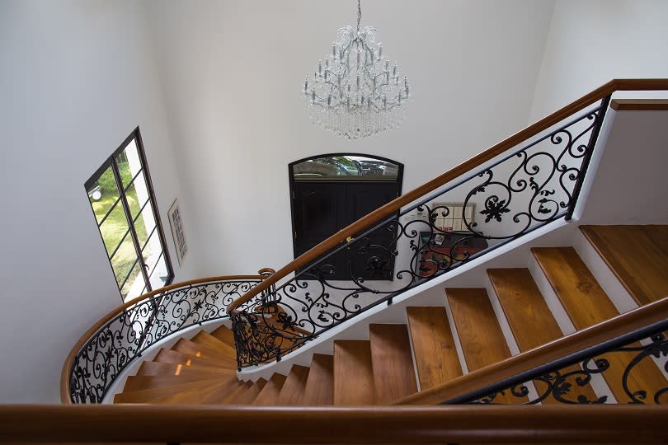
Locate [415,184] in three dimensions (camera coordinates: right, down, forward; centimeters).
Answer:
(128, -61, 736)

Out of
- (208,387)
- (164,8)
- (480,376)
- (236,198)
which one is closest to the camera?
(480,376)

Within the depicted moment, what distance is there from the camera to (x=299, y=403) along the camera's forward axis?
144 inches

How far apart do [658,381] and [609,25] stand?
14.1ft

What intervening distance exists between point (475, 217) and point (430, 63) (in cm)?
268

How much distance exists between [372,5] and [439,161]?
2.45 meters

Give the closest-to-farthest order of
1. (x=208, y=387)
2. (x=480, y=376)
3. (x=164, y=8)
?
1. (x=480, y=376)
2. (x=208, y=387)
3. (x=164, y=8)

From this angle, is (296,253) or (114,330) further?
(296,253)

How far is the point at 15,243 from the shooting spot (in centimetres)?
339

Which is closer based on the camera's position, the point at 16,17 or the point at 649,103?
the point at 649,103

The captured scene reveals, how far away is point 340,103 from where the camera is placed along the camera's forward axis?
451 centimetres

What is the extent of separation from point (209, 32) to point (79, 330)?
4095 millimetres

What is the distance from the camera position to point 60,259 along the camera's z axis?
395 cm

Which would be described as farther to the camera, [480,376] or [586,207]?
[586,207]

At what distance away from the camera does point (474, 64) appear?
253 inches

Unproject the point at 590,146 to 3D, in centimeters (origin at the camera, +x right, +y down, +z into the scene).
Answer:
(163, -48, 295)

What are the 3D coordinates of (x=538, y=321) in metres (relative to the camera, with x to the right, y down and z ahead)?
(1.24, 0.60, 2.82)

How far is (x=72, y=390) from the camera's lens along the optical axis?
3.77 m

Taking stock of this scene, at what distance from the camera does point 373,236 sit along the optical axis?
8.23 m

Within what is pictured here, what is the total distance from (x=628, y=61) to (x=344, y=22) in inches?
132

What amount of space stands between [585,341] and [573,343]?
35 millimetres

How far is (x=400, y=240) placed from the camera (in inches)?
308

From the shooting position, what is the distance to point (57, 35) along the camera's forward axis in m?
3.95
